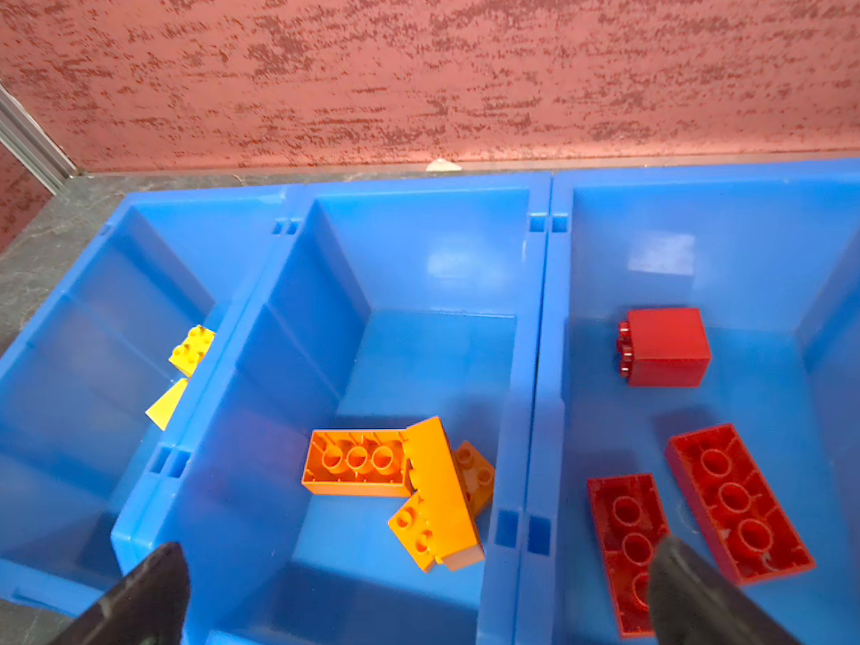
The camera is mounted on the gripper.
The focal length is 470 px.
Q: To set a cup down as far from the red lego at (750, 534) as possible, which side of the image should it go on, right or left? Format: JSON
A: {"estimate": "left"}
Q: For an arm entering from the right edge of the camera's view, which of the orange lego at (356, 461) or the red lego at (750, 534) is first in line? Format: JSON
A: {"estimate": "the red lego"}
